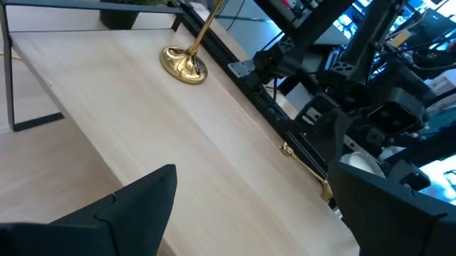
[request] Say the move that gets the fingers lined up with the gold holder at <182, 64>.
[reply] left by 7.1 cm, then up by 3.4 cm
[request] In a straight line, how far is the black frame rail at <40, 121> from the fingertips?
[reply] 34.1 cm
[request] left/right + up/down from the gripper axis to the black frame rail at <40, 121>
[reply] left by 27.2 cm, then down by 4.0 cm
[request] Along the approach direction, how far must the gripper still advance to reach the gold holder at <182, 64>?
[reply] 21.1 cm
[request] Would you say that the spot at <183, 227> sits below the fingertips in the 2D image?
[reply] yes
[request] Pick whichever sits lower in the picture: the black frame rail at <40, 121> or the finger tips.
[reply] the finger tips
